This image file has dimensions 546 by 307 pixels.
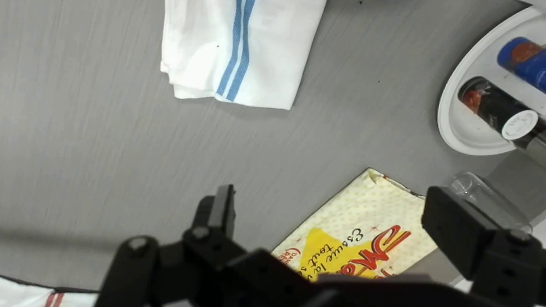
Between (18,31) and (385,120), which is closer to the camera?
(18,31)

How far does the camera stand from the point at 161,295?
108 mm

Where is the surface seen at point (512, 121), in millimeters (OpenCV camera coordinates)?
(273, -37, 409)

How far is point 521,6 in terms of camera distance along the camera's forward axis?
428 mm

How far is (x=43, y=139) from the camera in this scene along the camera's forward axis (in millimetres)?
426

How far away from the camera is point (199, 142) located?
47.0 cm

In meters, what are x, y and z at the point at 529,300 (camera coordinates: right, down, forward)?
(0.060, 0.035, 0.084)

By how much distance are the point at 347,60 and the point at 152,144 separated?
0.271 metres

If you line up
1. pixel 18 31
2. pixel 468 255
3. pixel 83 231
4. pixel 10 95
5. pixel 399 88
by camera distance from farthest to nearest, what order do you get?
pixel 83 231 → pixel 399 88 → pixel 10 95 → pixel 18 31 → pixel 468 255

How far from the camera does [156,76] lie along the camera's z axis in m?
0.402

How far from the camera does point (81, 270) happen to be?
23.40 inches

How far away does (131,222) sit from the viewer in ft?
1.782

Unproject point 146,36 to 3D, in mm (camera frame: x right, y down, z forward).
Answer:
(-136, -125, 372)

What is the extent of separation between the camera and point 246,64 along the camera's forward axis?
1.269 feet

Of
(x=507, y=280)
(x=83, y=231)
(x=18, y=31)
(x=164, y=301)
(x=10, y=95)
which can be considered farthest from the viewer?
(x=83, y=231)

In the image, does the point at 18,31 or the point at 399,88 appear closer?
the point at 18,31

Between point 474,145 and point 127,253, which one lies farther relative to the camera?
point 474,145

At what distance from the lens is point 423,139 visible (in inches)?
21.02

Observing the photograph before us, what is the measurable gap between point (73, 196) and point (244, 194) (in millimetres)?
246

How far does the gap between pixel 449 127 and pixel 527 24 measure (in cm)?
15.0

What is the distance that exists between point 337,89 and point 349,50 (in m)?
0.053

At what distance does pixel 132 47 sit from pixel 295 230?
1.303 ft

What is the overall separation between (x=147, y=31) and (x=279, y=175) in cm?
27.3
